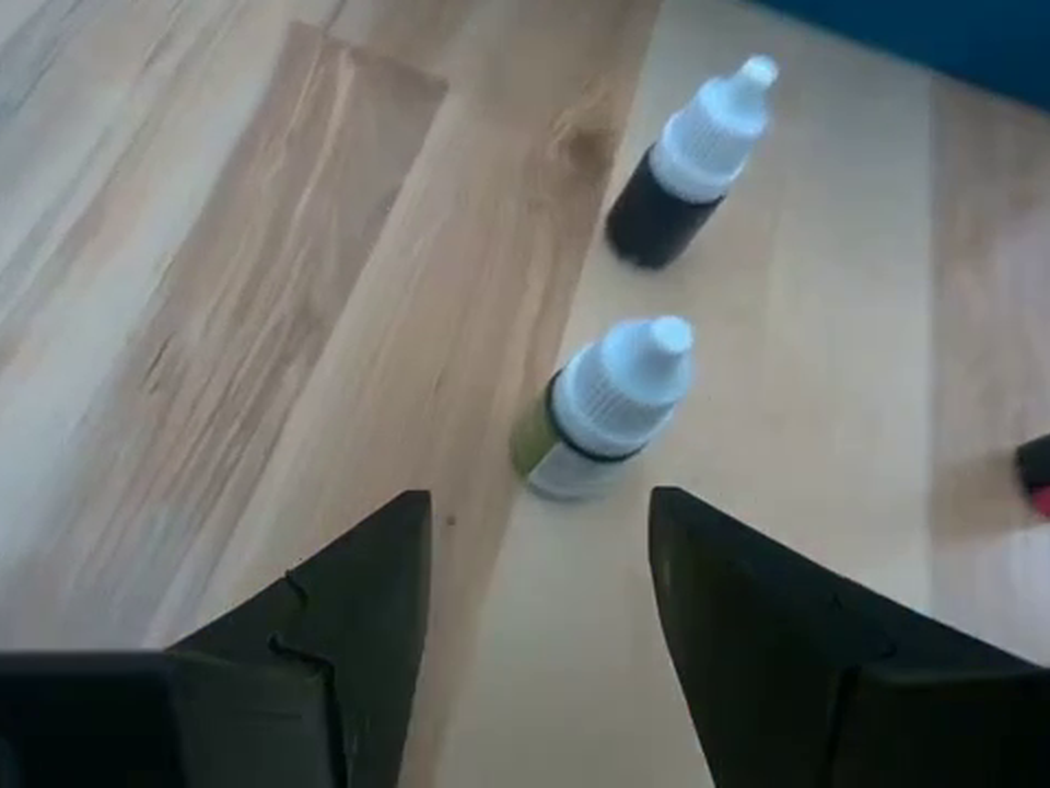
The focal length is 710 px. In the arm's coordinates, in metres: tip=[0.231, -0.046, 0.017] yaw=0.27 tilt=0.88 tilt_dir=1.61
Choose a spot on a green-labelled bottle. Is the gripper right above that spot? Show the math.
Green-labelled bottle: pixel (602, 410)
Spot straight below the gripper: (504, 564)
Error right in the image ≈ 0.005 m
Error up in the image ≈ 0.014 m
Image right, in the arm's axes = (cos(yaw), sin(yaw)) = (cos(0.27), sin(0.27)) = (0.964, 0.267)
Image up, in the arm's axes = (-sin(yaw), cos(yaw)) = (-0.267, 0.964)
Move = error right · image right + error up · image up = 0.005 · (0.964, 0.267) + 0.014 · (-0.267, 0.964) = (0.001, 0.015) m
Target = tip + move = (0.231, -0.046) + (0.001, 0.015) = (0.232, -0.031) m
Distance to move = √(0.001² + 0.015²) = 0.015 m
Lined up (within 0.02 m)? 0.015 < 0.02, so yes
